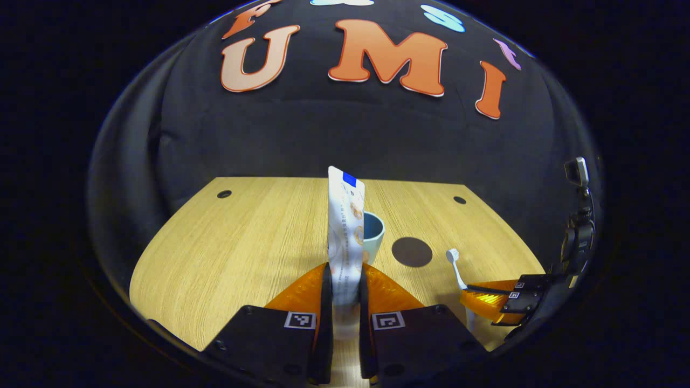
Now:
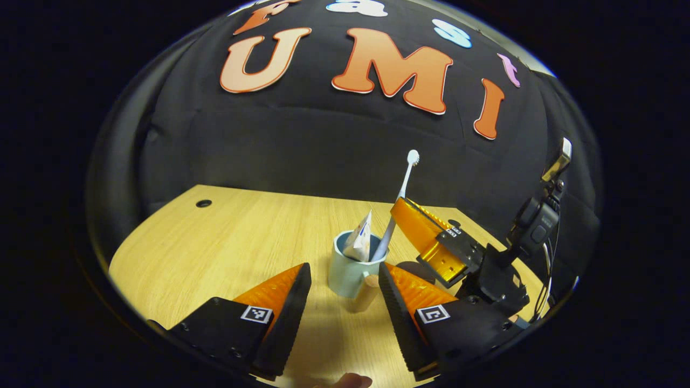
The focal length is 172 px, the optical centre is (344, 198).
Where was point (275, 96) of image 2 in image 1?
[277, 92]
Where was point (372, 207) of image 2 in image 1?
[379, 186]
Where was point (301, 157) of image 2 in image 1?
[309, 144]
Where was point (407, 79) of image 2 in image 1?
[401, 65]
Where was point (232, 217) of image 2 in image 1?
[251, 204]
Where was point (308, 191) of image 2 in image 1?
[319, 174]
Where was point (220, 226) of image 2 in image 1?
[241, 213]
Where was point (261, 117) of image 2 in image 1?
[267, 111]
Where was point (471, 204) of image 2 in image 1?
[479, 181]
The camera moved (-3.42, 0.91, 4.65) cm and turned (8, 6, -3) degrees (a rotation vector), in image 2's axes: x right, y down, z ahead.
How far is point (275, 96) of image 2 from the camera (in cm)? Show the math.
In image 1: (277, 92)
Lens distortion: too large to triangulate
Depth ≈ 40.0 cm
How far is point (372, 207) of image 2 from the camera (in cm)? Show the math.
In image 1: (379, 186)
Lens distortion: small
Corrected for the turn = (379, 186) rotated by (-8, -6, 3) degrees = (361, 211)
Parallax in x = 361 − 372 = -11 px
Pixels from centre = 361 − 344 = 17 px
Depth = (focal length × move right − pixels from centre × move ahead) ÷ parallax = (172 × (-3.42) − 17 × 4.65) ÷ (-11) = (-588.24 − 79.05) ÷ (-11) = -667.29 ÷ (-11) = 60.7 cm
